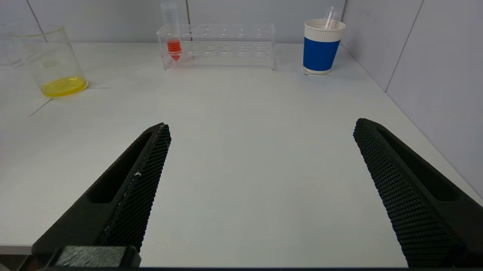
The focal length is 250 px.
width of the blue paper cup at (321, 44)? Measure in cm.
6.3
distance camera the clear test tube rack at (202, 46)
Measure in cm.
59.5
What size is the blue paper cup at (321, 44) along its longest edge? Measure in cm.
11.0
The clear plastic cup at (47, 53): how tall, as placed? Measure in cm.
10.4
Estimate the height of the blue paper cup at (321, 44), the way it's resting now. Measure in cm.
9.0
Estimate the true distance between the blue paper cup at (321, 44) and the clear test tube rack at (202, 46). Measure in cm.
28.4
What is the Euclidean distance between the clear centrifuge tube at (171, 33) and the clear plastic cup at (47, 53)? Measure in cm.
23.8
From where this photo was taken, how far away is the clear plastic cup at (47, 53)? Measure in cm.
38.7
